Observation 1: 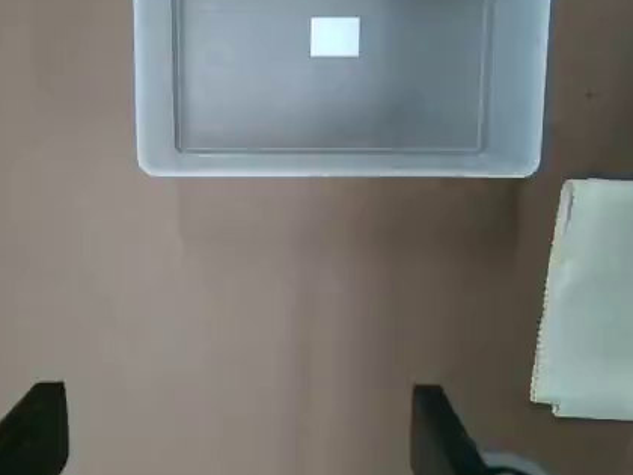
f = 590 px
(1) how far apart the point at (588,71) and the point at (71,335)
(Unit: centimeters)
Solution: 57.1 centimetres
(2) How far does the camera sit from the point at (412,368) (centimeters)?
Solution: 61.3 centimetres
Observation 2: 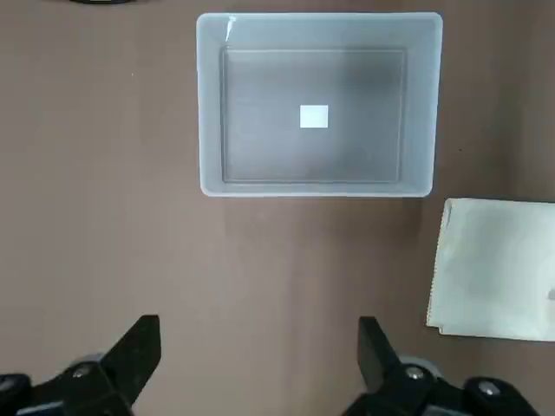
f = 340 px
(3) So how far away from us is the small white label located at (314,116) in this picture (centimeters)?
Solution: 55.5 centimetres
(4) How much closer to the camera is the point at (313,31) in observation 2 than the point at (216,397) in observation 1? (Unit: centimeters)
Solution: 12.8 centimetres
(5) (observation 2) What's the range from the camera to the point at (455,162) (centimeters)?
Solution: 55.9 centimetres
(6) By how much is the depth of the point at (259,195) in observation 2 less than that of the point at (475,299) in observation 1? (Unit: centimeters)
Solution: 12.0 centimetres
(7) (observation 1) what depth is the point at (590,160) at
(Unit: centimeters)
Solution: 58.2 centimetres
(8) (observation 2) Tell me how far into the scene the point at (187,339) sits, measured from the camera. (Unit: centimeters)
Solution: 61.0 centimetres
